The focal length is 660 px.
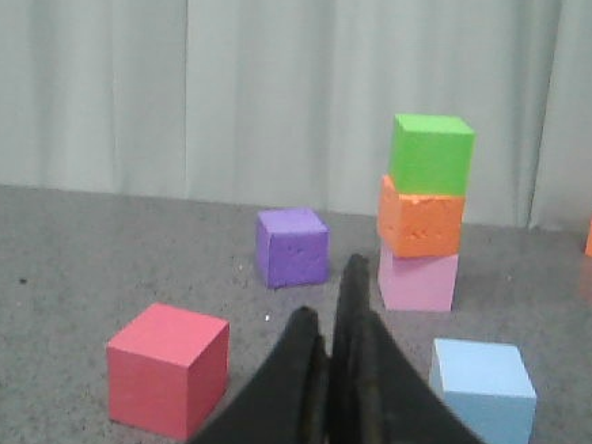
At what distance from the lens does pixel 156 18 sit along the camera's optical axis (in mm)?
797

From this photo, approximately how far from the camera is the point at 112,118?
2.793 ft

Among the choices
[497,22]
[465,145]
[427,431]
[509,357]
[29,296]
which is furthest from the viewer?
[497,22]

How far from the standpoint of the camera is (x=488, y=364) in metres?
0.449

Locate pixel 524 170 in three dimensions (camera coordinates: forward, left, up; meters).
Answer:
(0.814, -0.286, 0.064)

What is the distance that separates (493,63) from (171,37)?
384 millimetres

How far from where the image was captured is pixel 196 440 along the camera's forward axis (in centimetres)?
7.6

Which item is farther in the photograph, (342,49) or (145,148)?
(145,148)

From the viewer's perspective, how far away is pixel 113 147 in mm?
864

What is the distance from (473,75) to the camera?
77.9 centimetres

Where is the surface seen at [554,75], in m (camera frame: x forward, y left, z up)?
(0.752, -0.299, 0.170)

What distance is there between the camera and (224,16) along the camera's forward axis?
786mm

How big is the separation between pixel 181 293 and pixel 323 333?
0.147 meters

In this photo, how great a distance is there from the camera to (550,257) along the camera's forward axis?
2.469 ft

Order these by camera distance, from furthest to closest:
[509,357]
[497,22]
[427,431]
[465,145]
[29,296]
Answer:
[497,22], [29,296], [465,145], [509,357], [427,431]

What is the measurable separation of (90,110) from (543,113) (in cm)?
55.9

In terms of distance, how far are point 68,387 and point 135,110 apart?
1.388ft

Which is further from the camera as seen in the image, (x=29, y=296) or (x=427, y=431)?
(x=29, y=296)

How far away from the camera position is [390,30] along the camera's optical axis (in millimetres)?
776

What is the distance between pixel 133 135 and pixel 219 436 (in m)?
0.810

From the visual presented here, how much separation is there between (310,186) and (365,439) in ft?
2.549

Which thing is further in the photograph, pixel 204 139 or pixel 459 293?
pixel 204 139

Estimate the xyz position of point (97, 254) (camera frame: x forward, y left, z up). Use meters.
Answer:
(0.713, 0.206, -0.034)
